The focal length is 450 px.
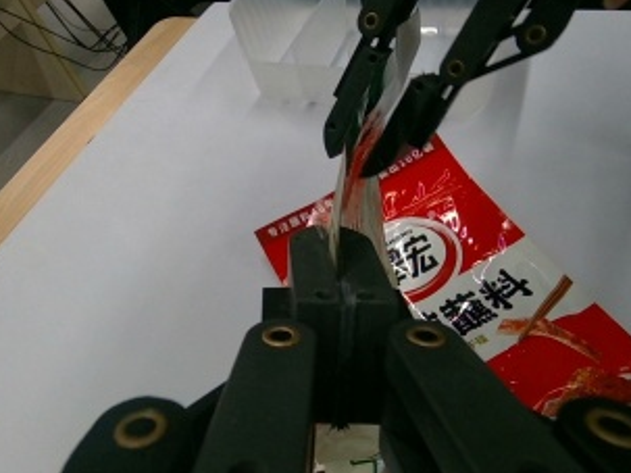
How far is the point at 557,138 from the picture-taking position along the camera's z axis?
0.36 meters

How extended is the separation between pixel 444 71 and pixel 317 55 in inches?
12.87

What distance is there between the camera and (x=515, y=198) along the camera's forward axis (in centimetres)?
33.9

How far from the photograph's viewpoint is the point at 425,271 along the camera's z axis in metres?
0.31

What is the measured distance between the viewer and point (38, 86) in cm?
157.5

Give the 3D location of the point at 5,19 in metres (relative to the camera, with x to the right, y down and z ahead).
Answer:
(-0.928, -0.648, 1.272)

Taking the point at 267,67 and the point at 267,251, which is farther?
the point at 267,67

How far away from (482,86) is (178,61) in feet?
1.10

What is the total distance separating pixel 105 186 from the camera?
1.360 ft

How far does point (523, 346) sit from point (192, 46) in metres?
0.48

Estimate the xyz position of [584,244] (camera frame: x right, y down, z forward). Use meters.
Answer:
(0.176, 0.006, 0.311)

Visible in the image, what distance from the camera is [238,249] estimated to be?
1.150ft

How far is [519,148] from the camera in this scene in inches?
14.39

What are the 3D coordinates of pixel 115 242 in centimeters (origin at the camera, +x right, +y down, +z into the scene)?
(-17.0, 0.5, 37.2)

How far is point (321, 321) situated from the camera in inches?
3.21

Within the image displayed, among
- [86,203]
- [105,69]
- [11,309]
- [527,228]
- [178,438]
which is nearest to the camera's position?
[178,438]

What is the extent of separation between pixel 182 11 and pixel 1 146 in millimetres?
799

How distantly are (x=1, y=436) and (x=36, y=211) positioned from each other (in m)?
0.21

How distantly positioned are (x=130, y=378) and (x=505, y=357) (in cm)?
23.8

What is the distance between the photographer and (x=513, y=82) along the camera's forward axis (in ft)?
1.34

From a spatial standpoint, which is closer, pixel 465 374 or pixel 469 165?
pixel 465 374

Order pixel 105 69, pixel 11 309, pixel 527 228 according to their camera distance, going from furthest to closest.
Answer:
pixel 105 69 > pixel 11 309 > pixel 527 228
